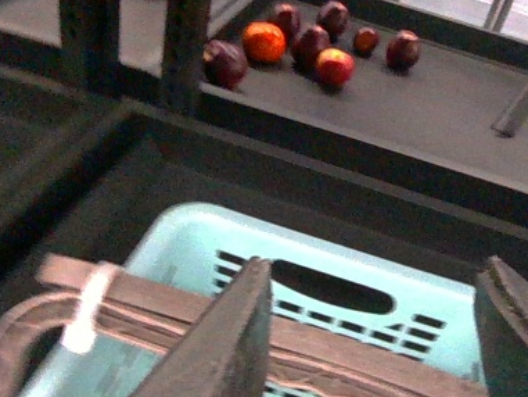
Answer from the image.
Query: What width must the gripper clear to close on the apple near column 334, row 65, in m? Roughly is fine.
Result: It's about 0.08 m across.
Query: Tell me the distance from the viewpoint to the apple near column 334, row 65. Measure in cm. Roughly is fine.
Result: Its depth is about 112 cm.
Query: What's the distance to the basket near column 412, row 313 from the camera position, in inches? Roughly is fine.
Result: 18 in.
